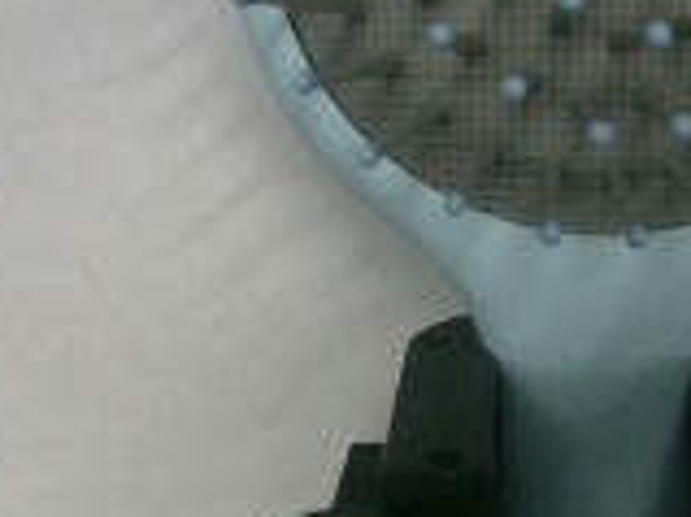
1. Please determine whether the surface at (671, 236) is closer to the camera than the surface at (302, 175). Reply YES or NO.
YES
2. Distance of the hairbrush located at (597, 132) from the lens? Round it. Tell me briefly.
Close to 8 cm.
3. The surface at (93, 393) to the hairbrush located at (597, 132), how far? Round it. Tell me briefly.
Around 7 cm.
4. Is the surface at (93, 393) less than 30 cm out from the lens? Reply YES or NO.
YES
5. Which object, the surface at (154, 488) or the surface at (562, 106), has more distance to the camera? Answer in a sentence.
The surface at (154, 488) sits farther back.
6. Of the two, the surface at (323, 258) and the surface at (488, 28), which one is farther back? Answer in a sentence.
The surface at (323, 258) is farther.
